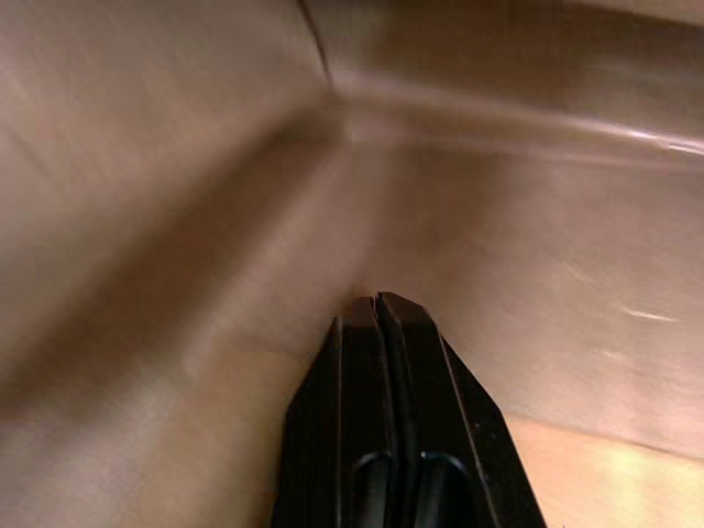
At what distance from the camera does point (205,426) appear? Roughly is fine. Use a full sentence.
The range from the camera to point (205,426) is 78 millimetres.

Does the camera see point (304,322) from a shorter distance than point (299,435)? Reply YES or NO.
NO

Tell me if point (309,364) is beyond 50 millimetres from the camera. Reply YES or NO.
YES

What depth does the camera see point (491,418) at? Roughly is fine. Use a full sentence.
From where the picture was taken, point (491,418) is about 64 millimetres away.

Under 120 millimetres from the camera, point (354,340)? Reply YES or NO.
YES

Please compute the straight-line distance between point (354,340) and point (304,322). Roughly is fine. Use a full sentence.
Point (354,340) and point (304,322) sit about 20 millimetres from each other.

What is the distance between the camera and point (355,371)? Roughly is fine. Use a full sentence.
Along the camera's viewing axis, point (355,371) is 65 millimetres out.

